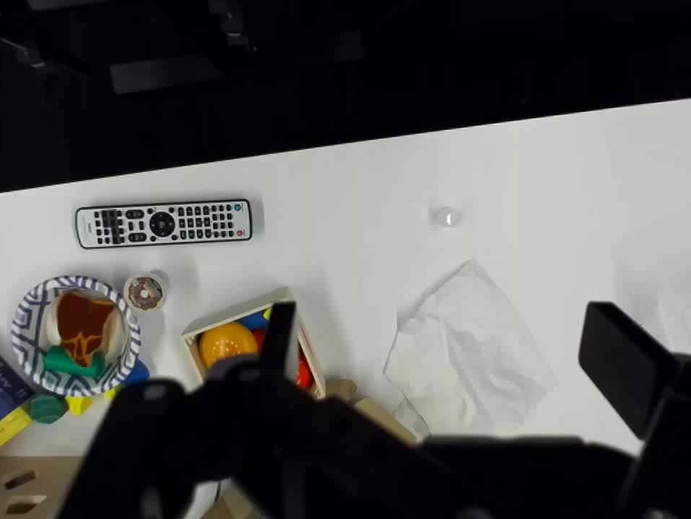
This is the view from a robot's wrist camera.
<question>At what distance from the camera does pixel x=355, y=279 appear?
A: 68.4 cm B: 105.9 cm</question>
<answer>A</answer>
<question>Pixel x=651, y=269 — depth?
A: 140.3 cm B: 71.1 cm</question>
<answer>B</answer>
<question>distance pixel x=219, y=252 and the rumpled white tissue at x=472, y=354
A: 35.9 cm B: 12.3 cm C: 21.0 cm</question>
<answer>A</answer>
